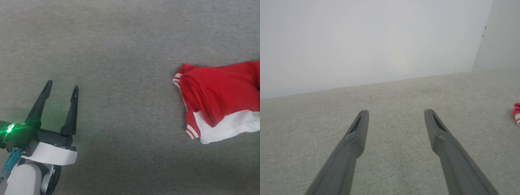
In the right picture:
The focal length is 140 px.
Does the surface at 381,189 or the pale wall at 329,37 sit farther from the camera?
the pale wall at 329,37
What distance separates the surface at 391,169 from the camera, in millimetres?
161mm
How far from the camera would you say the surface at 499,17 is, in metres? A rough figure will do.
0.58m
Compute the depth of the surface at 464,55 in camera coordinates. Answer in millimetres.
646mm
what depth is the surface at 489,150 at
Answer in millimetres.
175mm
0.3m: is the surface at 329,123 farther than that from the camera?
no
